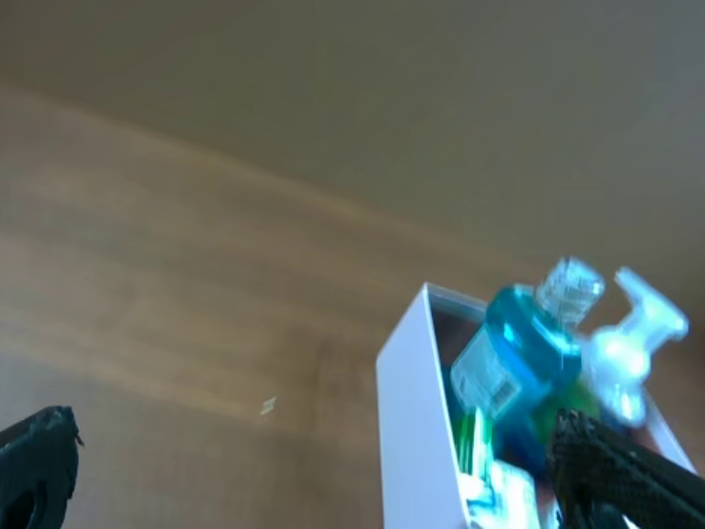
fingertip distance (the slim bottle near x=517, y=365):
28.0 centimetres.
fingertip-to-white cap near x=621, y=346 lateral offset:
22.1 centimetres right.
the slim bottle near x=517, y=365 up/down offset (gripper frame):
14.0 centimetres down.
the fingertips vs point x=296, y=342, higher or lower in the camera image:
Lower.
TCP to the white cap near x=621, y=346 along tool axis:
21.6 centimetres.
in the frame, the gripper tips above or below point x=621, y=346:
Below.
